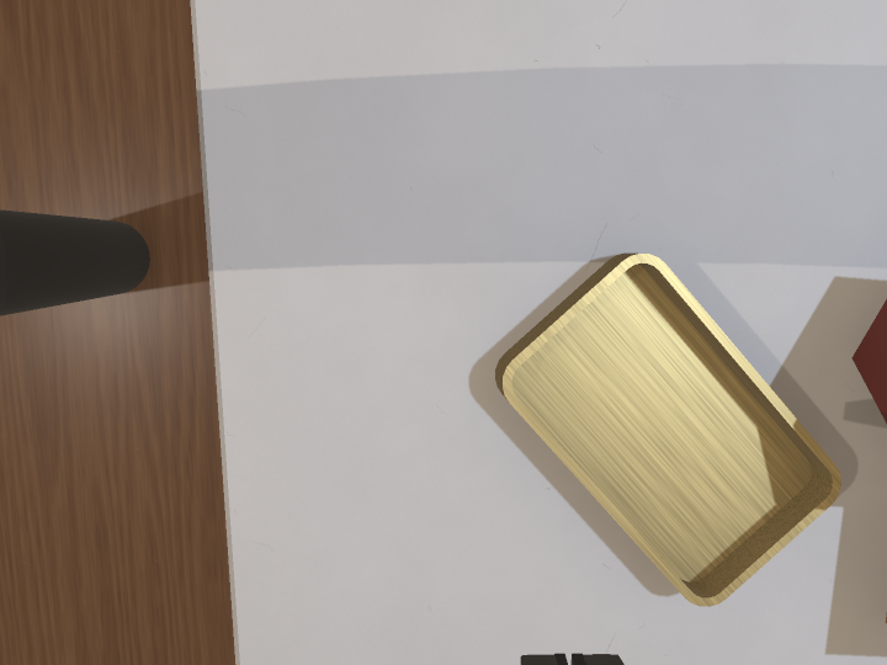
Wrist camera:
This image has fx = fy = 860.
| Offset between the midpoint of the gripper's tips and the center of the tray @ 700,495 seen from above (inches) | 2.8 |
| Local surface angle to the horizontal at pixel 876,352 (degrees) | 90 |
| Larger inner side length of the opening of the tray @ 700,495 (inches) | 4.3 |
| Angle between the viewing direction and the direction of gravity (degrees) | 7 |
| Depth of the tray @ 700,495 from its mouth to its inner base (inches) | 0.6 |
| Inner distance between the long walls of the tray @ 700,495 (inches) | 2.6 |
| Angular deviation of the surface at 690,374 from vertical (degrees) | 90 |
